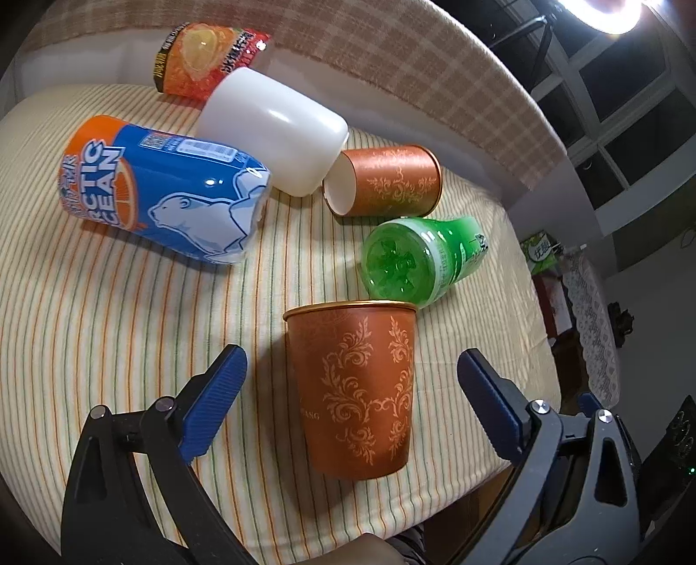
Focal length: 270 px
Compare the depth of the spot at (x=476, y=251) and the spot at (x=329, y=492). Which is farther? the spot at (x=476, y=251)
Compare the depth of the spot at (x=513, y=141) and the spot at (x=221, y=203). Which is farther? the spot at (x=513, y=141)
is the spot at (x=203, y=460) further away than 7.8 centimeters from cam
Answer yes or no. yes
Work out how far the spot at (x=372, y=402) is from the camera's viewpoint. around 10.5 centimeters
